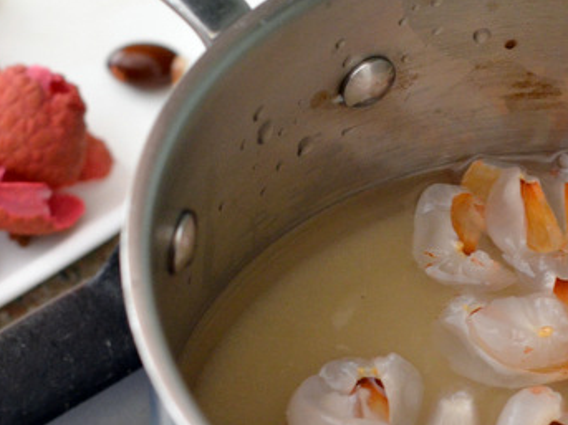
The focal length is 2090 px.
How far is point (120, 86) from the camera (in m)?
0.570
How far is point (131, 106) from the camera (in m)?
0.565
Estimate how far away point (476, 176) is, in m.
0.485
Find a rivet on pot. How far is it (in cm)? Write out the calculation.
Pixel: (182, 242)
Endpoints: (176, 273), (187, 210)
Span in the image = sqrt((187 - 176)**2 + (273 - 210)**2) = 64 px
Actual span ~ 1.3 cm
Distance = focal length * actual span / span in the image = 2090 * 1.3 / 64 = 42.5 cm
